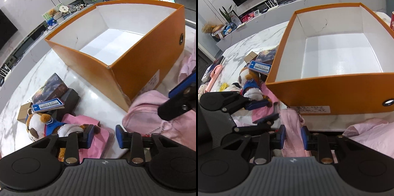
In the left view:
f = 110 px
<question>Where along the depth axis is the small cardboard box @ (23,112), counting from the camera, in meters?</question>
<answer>About 0.227 meters.</answer>
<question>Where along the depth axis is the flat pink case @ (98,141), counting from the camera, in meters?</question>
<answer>About 0.157 meters.</answer>
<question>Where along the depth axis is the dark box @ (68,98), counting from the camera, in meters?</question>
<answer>About 0.221 meters.</answer>
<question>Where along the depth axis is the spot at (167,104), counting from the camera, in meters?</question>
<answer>About 0.081 meters.</answer>
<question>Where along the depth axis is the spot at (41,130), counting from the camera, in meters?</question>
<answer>About 0.147 meters.</answer>
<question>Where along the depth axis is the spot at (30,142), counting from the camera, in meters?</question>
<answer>About 0.250 meters.</answer>
